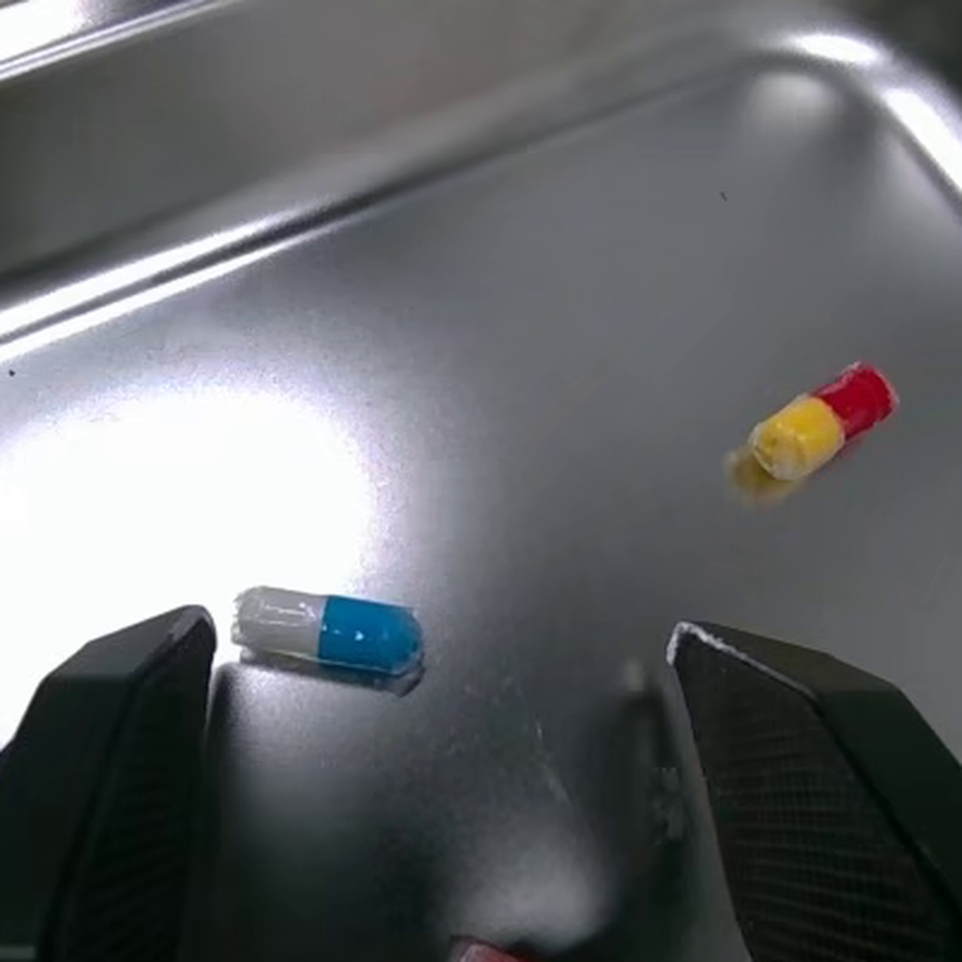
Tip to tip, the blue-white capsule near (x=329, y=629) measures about 23 mm.
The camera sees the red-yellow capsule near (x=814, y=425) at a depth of 120 mm.
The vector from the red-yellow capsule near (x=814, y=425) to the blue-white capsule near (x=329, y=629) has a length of 68 mm.
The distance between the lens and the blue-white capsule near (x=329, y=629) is 110 mm.
